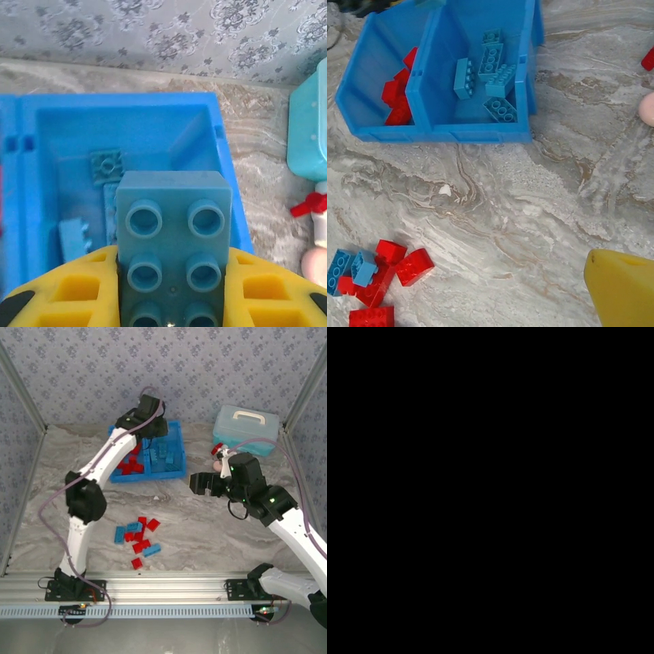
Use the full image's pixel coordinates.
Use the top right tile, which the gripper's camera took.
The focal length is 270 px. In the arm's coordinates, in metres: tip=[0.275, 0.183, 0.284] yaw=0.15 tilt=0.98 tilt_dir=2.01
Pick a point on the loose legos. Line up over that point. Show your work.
Loose legos: pixel (379, 272)
Going straight down, the gripper lands at: (545, 287)
Offset right in the image: about -0.222 m
Offset up in the image: about 0.026 m
Image right, in the arm's axes = (cos(yaw), sin(yaw)) = (cos(0.15), sin(0.15)) = (0.989, 0.149)
Image up, in the arm's axes = (-sin(yaw), cos(yaw)) = (-0.149, 0.989)
Move = offset right * image right + offset up * image up = -0.222 * (0.989, 0.149) + 0.026 * (-0.149, 0.989) = (-0.223, -0.007) m
Target = tip + move = (0.275, 0.183) + (-0.223, -0.007) = (0.052, 0.176) m
Length of the move = sqrt((-0.223)^2 + (-0.007)^2) = 0.223 m
Lined up to begin with (within 0.02 m)? 0.223 >= 0.02, so no
